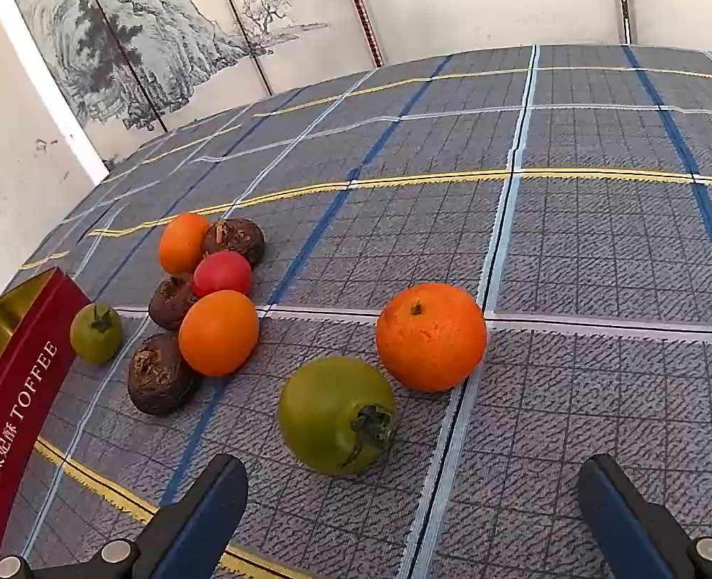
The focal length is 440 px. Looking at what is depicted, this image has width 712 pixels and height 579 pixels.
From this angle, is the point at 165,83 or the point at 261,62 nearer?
the point at 261,62

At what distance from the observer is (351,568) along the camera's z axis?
0.109m

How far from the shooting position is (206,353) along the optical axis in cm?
17.2

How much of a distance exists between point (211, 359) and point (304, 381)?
6.5 centimetres

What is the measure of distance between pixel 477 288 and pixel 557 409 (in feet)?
0.212

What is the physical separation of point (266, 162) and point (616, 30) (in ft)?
2.193

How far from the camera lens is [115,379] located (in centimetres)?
22.4

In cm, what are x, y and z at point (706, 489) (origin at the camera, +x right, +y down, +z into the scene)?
(9.7, 5.4, 8.3)

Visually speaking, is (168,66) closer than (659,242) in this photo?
No

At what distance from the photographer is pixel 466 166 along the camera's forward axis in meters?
0.249

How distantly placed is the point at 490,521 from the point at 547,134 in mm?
238

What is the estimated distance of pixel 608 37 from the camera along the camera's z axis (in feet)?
1.949

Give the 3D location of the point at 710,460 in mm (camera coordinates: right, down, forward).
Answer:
(102, 47, 88)

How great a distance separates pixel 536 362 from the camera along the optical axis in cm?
13.8

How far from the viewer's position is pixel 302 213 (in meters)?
0.273

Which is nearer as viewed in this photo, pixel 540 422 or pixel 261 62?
pixel 540 422

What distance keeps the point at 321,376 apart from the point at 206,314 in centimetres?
7.4

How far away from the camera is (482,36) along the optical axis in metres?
0.701

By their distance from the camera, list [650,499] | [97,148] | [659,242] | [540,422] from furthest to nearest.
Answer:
1. [97,148]
2. [659,242]
3. [540,422]
4. [650,499]

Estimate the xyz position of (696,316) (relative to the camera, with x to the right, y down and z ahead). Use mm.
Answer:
(122, 7, 123)

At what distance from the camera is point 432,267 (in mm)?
192

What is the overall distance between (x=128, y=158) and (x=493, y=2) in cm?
73.5

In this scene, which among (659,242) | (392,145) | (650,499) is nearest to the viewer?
(650,499)
